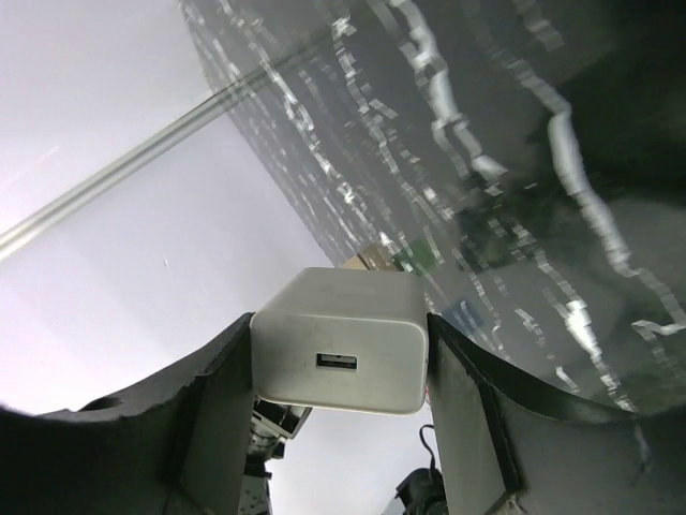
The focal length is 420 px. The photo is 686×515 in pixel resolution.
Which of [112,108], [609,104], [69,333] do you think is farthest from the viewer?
[69,333]

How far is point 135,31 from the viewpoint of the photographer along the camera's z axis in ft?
1.686

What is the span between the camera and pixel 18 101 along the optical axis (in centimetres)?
49.5

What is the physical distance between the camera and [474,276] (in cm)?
22.5

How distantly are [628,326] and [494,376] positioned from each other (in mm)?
77

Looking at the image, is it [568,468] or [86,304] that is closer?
[568,468]

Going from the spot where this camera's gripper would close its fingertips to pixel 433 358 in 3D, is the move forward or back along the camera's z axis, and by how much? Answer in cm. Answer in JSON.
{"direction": "back", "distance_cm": 3.2}

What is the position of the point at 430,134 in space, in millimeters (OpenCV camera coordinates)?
(33, -51, 169)

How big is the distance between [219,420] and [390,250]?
28.2cm

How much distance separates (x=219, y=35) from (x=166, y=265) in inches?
21.52

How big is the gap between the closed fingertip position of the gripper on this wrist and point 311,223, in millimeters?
640

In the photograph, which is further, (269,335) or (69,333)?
(69,333)

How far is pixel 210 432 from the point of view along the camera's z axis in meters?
0.082

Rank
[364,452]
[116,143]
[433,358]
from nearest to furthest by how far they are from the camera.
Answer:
1. [433,358]
2. [116,143]
3. [364,452]

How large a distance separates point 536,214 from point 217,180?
798 mm

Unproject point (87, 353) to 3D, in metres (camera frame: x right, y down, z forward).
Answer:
(-0.526, 0.185, 0.841)

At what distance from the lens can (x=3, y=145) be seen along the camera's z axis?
0.558 metres

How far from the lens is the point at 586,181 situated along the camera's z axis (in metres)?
0.109

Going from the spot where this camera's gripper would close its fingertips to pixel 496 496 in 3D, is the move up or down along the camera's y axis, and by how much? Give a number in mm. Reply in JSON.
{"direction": "down", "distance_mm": 20}

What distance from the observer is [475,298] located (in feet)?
0.808

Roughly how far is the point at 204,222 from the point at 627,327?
825 millimetres

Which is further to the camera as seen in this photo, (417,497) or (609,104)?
(417,497)

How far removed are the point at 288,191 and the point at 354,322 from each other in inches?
26.51

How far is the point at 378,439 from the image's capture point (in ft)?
3.296

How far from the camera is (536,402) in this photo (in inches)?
2.63

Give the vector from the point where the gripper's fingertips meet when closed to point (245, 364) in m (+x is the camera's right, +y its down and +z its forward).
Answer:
(-0.025, 0.008, -0.037)

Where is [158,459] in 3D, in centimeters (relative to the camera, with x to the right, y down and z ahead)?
(-2.7, 2.9, 6.0)
